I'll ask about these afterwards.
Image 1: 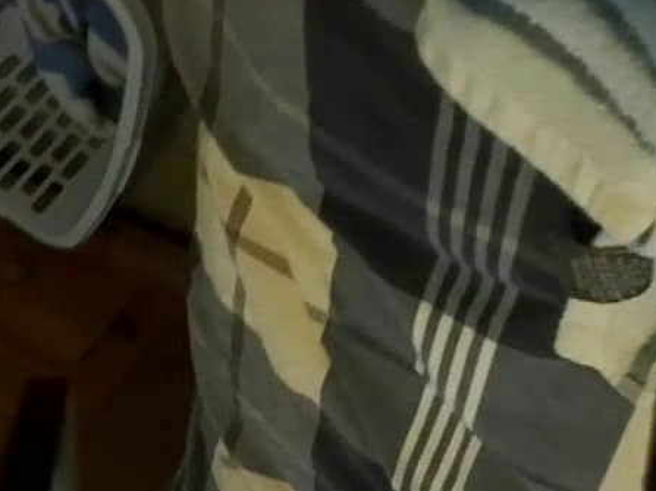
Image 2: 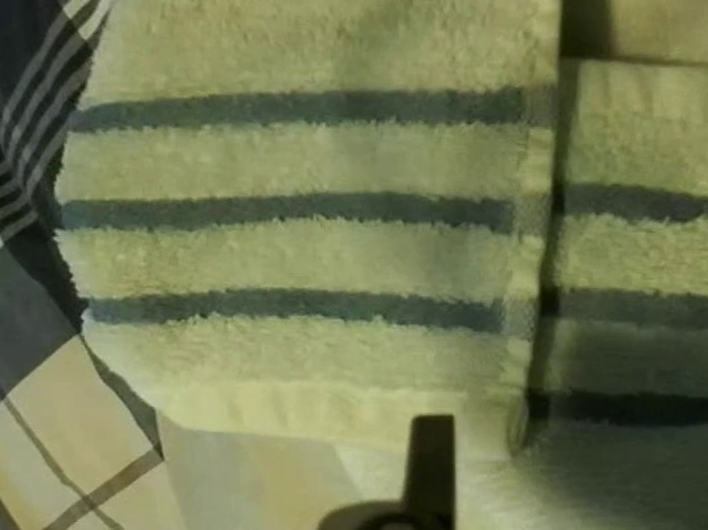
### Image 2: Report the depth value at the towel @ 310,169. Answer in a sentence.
I'd say 9.0 in.

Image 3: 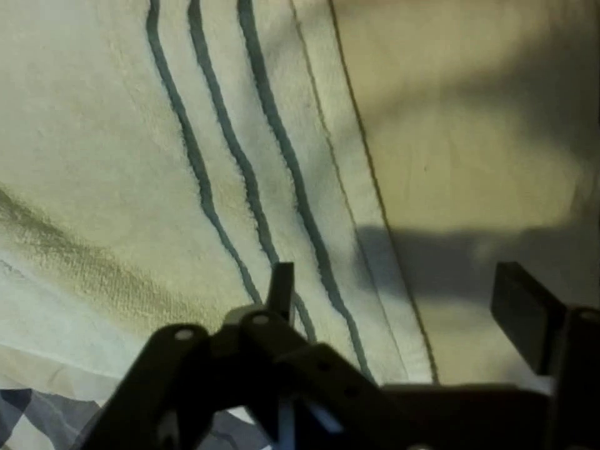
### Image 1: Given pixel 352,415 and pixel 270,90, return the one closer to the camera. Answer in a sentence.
Pretty sure it's pixel 270,90.

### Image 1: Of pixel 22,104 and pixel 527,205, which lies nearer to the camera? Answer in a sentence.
Pixel 527,205 is nearer.

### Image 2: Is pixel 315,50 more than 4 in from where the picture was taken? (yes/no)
yes

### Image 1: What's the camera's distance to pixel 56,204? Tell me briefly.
Depth: 59.5 in.

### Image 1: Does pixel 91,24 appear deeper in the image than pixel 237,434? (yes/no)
yes

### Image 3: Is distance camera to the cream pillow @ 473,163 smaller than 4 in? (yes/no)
no

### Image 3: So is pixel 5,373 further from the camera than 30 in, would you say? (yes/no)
no

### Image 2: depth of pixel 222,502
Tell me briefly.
Depth: 12.4 in.

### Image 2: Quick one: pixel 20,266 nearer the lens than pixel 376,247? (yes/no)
no

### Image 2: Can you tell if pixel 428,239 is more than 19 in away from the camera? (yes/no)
no

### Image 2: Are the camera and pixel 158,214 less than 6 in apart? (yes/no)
no

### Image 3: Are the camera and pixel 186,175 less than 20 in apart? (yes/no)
yes

